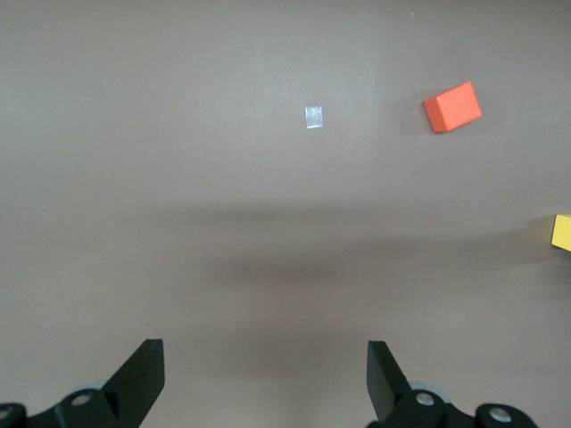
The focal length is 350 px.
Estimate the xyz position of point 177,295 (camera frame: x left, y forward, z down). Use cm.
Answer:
(18.4, 57.5, 13.0)

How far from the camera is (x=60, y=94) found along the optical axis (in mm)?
507

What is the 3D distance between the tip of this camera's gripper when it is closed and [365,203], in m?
0.405

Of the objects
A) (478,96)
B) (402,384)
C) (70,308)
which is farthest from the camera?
(70,308)

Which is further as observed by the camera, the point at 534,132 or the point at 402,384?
the point at 534,132

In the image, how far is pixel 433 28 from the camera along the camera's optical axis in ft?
1.586

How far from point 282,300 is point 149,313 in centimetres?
22.7

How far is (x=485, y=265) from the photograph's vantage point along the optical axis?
21.95 inches

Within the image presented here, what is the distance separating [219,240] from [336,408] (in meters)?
0.372

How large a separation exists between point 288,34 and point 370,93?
144 mm

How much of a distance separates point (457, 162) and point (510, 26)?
0.649 feet

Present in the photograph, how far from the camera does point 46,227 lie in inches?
21.74

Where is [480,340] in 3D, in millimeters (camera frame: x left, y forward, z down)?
(-328, 586, 209)

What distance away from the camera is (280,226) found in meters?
0.548

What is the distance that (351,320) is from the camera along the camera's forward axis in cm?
58.0

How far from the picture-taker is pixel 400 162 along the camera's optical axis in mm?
524

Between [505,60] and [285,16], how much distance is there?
1.053 feet

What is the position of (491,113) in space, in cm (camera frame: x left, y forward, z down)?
(-30.0, 50.7, -15.4)

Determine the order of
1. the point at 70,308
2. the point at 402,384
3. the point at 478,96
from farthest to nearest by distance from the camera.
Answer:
the point at 70,308 → the point at 478,96 → the point at 402,384

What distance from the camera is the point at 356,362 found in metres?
0.596

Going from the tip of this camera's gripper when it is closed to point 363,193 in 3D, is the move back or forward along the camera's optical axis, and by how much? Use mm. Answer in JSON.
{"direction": "forward", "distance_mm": 371}

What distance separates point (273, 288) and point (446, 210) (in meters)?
0.302

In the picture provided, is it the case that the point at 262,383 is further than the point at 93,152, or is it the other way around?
the point at 262,383

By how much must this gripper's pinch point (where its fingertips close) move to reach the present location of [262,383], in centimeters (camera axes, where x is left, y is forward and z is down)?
(3.5, 44.5, 23.2)

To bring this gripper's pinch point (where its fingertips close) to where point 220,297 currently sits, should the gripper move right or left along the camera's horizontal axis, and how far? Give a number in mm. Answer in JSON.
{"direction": "left", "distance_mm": 102}

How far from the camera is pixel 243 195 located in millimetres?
538
